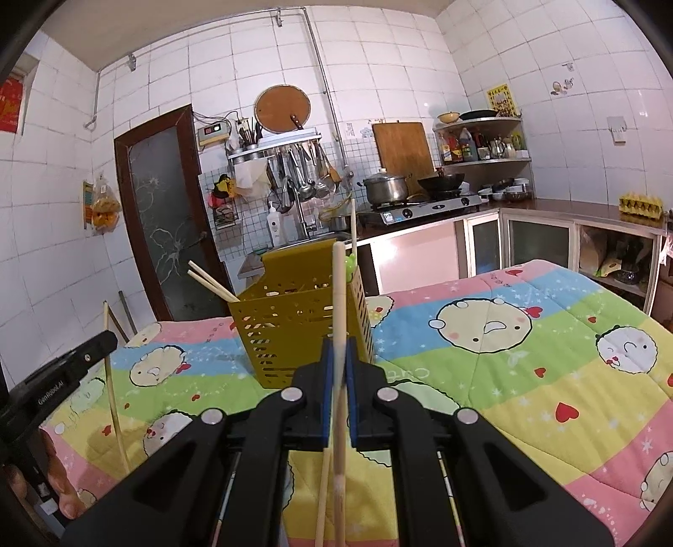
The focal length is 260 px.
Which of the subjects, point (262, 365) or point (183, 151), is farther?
point (183, 151)

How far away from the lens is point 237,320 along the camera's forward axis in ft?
0.965

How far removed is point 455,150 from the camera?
5.577 feet

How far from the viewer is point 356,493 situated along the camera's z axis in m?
0.155

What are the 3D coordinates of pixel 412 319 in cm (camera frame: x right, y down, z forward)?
(11.9, 6.8, 39.4)

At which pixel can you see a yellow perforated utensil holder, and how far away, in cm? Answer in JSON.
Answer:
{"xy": [295, 333], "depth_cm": 28.3}

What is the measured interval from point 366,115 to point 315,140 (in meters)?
0.447

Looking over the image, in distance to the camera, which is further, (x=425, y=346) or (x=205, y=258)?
(x=205, y=258)

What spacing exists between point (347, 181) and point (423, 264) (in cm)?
72.0

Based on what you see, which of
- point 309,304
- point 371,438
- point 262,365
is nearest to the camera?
point 371,438

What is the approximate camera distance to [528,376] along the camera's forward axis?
0.207 m

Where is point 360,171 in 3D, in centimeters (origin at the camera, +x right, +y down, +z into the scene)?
(15.5, -71.5, 166.1)

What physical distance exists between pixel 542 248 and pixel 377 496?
152.5 cm

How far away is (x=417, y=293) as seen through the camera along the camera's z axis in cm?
46.5

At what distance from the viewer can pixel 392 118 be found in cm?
163.4

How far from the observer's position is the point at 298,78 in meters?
1.399

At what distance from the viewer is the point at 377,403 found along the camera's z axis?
2.83 inches

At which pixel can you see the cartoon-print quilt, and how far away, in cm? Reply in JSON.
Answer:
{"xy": [526, 358], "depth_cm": 23.2}

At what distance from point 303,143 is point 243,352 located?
1.469 m
